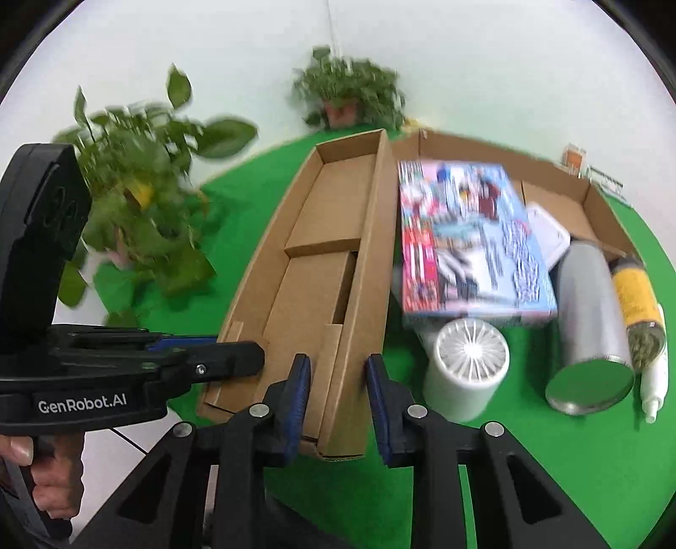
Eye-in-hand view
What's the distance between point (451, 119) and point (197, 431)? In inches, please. Approximately 44.2 inches.
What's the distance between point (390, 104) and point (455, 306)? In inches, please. Approximately 41.0 inches.
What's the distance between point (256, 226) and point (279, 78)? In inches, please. Approximately 31.6 inches.
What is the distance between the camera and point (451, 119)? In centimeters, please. Looks like 79.4 centimeters.
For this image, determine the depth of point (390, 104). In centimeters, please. I'd say 86.6 centimeters.
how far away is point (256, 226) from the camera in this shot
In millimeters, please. 437 millimeters from the camera.
